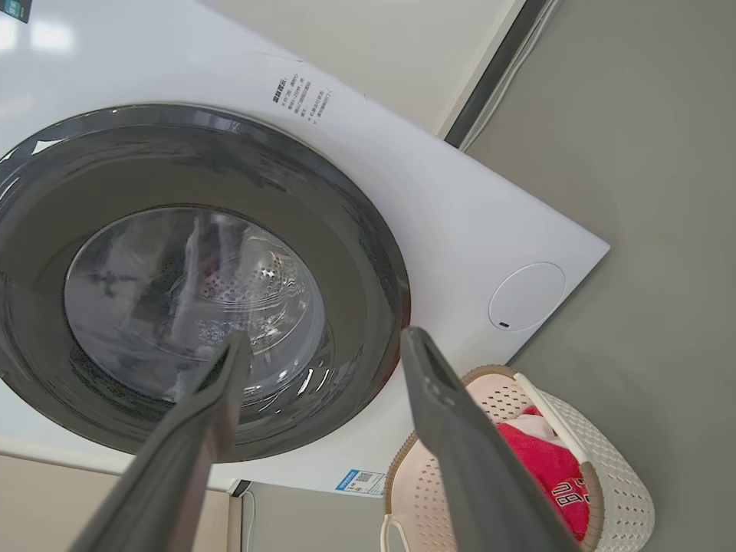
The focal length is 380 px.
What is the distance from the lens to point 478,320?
0.553 meters

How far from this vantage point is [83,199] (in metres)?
0.329

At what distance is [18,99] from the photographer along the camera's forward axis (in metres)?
0.309

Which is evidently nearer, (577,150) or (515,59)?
(577,150)

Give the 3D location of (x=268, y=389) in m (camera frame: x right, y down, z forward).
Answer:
(-0.144, 0.165, 0.522)

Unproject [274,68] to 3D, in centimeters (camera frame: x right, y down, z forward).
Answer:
(-8.5, -18.7, 34.5)

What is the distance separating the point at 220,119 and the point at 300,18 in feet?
2.101

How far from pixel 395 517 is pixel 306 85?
0.565 m

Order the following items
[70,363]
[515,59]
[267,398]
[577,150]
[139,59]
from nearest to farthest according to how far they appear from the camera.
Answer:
[139,59] < [70,363] < [267,398] < [577,150] < [515,59]

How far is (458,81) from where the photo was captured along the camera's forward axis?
97.0 centimetres

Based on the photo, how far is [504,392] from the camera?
1.619ft

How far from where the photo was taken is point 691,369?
426 millimetres

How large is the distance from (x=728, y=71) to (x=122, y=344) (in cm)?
84.0

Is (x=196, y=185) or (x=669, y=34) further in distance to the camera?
(x=669, y=34)

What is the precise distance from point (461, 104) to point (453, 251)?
0.652 metres

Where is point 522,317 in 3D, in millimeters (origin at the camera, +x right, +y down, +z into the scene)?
(222, 61, 571)

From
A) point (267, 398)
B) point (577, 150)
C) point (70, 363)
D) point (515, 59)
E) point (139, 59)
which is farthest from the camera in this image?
point (515, 59)

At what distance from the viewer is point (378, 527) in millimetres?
751

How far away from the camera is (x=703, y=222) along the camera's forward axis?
0.475 metres

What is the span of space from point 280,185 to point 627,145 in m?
0.534

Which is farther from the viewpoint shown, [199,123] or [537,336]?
[537,336]

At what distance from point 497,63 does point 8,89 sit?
0.961 m

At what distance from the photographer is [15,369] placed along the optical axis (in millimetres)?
381
